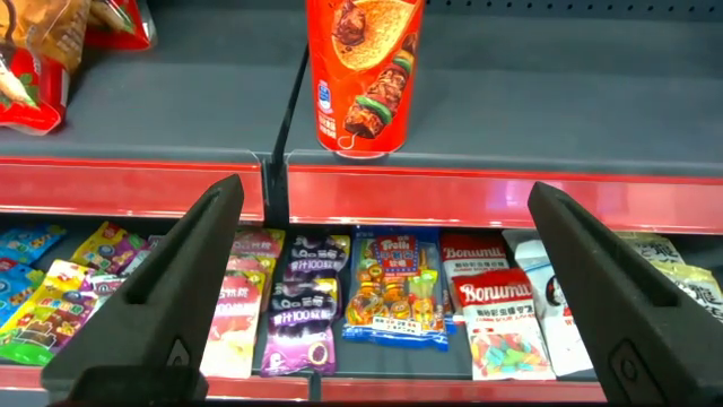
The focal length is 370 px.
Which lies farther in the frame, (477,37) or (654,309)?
(477,37)

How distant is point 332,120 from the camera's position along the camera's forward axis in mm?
234

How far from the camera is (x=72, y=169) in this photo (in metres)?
0.254

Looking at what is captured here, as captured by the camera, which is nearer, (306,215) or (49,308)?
(306,215)

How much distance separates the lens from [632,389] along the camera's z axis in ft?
0.256

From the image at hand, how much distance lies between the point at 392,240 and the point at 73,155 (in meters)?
0.493

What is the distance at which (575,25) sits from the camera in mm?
438

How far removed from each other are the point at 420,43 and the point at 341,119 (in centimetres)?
21.3

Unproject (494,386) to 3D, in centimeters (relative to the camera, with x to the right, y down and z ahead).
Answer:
(20.1, 26.3, 55.1)

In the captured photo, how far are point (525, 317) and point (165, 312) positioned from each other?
1.983 feet

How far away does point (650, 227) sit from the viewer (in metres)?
0.259

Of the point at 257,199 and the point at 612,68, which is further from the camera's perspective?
the point at 612,68

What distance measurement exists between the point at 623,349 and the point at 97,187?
0.994 feet

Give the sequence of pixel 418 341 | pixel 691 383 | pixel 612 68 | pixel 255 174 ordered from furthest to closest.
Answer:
pixel 418 341, pixel 612 68, pixel 255 174, pixel 691 383

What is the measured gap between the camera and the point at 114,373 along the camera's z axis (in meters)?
0.062

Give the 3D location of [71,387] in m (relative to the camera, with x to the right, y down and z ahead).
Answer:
(-0.047, 0.029, 0.061)

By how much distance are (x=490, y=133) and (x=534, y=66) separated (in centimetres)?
14.1

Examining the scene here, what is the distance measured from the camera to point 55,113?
273 millimetres

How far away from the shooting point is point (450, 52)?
0.376 m

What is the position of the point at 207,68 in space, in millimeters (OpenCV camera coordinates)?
(-140, -131, 341)

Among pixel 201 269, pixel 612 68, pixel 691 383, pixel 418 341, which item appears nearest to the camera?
pixel 691 383

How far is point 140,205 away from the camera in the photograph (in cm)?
26.3

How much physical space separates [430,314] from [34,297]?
2.155 ft
